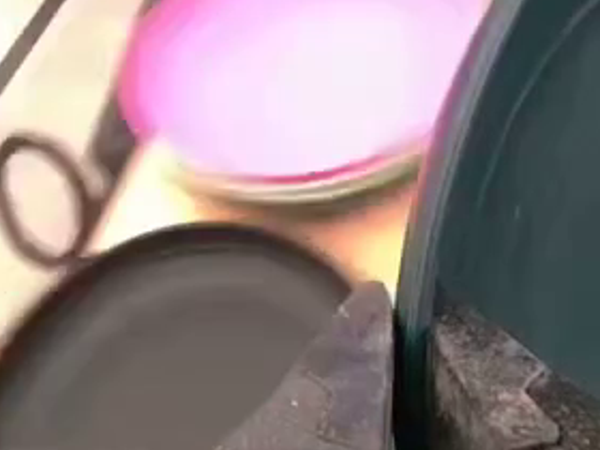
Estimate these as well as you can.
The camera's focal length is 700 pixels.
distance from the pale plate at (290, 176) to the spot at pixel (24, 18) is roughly 201.2 centimeters
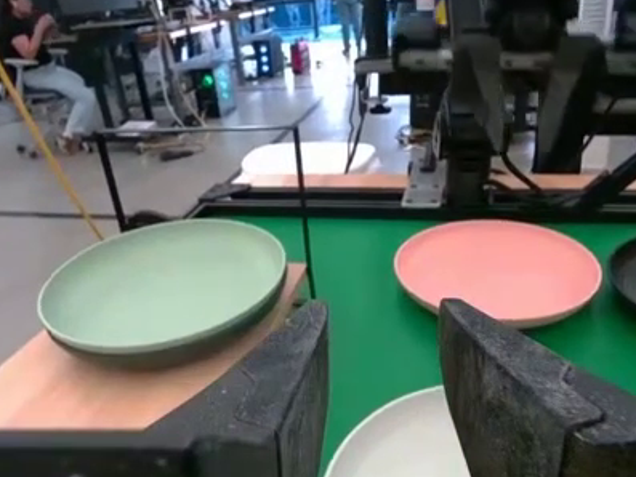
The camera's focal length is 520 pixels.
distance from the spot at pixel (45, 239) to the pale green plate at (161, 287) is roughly 270.1 centimeters
